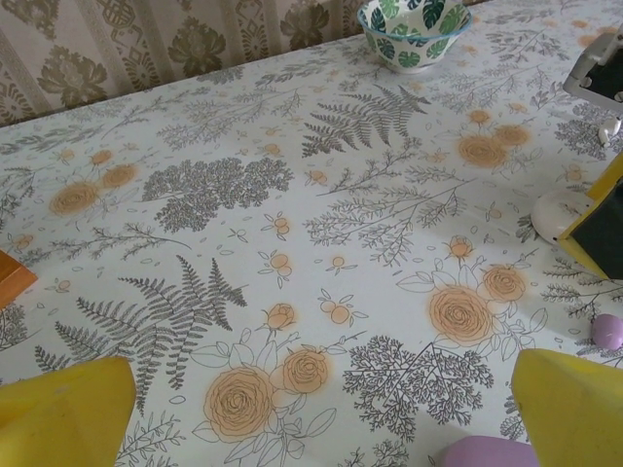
In this image, which is closer: pixel (244, 133) or pixel (416, 379)?
Answer:
pixel (416, 379)
Please report the distance between the lens and pixel (402, 246).
Answer:
roughly 0.283 meters
Pixel (568, 182) is how far from the camera?
Answer:
roughly 0.318 meters
